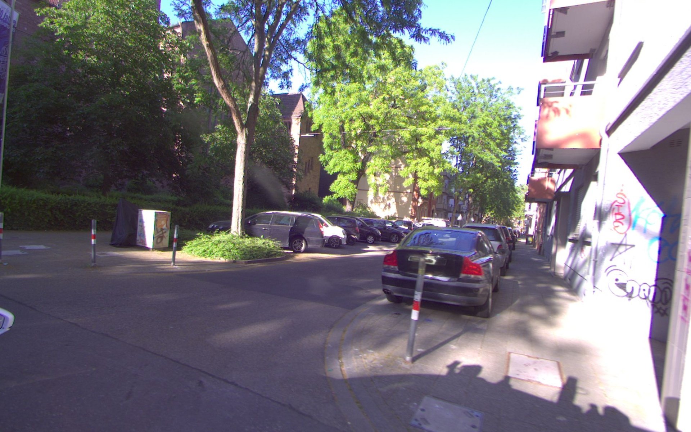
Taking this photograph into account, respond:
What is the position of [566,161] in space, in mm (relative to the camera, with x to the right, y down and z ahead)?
(5482, -1552, 8882)

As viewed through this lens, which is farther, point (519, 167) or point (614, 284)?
point (519, 167)

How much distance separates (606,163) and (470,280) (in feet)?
12.0

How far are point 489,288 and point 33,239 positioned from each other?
11.4m

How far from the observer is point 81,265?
7591 millimetres

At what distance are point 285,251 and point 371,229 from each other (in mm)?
9853

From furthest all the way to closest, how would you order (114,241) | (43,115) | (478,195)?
(478,195)
(43,115)
(114,241)

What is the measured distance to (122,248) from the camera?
9.97 m

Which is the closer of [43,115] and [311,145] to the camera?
[43,115]

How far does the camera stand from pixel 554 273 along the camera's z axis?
1199cm

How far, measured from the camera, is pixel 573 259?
31.9 ft

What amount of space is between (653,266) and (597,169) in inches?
113

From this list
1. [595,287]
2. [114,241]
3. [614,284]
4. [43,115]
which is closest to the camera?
[614,284]

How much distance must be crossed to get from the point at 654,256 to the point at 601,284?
1.02 m

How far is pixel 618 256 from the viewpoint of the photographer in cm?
583

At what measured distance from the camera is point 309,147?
1692 inches

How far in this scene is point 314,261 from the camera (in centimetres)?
1212

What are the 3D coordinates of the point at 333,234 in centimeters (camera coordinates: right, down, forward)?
(-67, 42, 1720)

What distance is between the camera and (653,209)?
5379 millimetres

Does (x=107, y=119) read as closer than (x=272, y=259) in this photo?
No

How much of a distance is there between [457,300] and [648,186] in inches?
134

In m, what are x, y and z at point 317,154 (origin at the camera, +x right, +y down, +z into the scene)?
(-3.73, -8.59, 44.72)

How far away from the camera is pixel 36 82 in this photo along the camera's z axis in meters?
15.7
